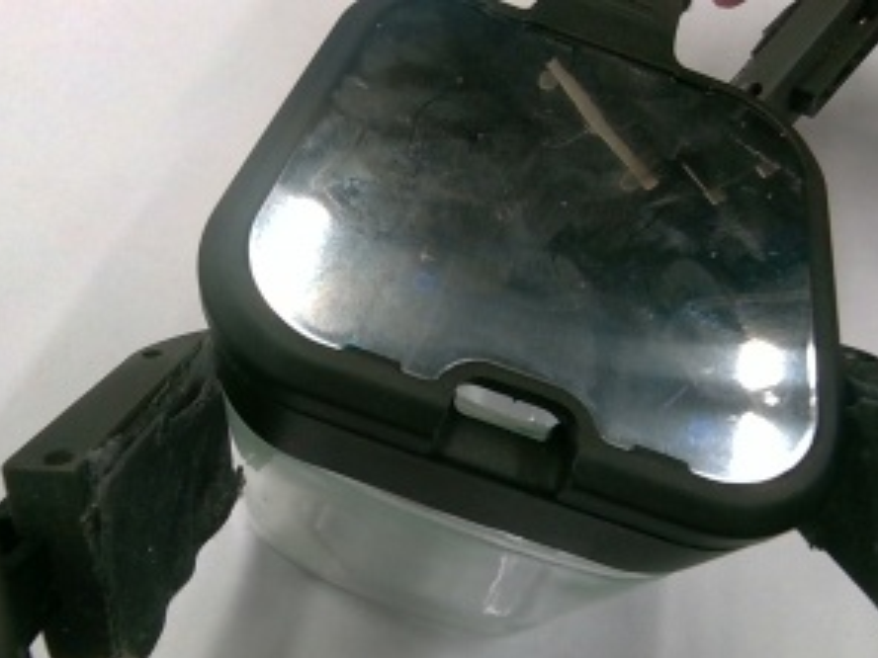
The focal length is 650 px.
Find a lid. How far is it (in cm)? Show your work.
Location: (517, 235)
Edge pixels: (249, 161), (826, 353)
Span in pixels = √((826 - 249)² + (353 - 161)²) = 608 px
Physical span ≈ 6.4 cm
Distance from the camera = focal length × physical span / span in pixels = 650 × 6.4 / 608 = 6.8 cm
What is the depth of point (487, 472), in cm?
6.6
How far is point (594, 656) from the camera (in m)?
0.137
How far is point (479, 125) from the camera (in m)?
0.083
